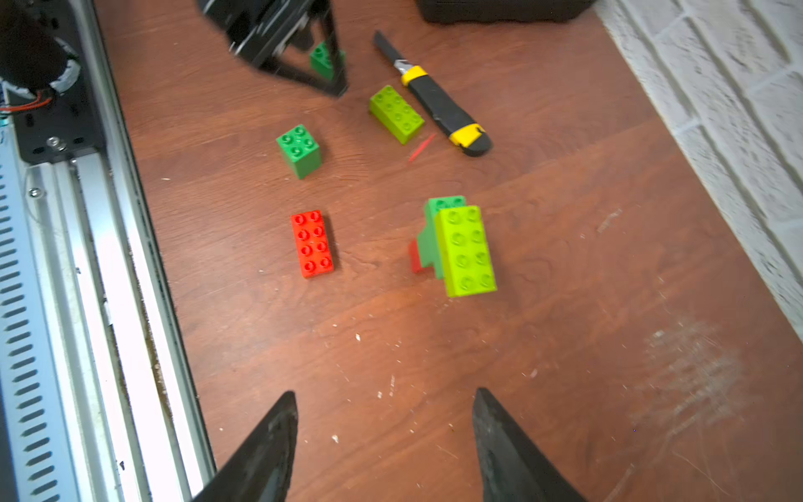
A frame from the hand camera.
When a scanner sweeps this picture from top to bottom, does it reach the lime green block at pixel <462, 247> later than the green square?
yes
If a vertical line is drawn on the image halfway between the lime green block at pixel <462, 247> and the green square, is the lime green block at pixel <462, 247> to its left or right?
right
Scanning the photo from left to right, which object comes up first: the lime green block at pixel <462, 247> or the green square?
the green square
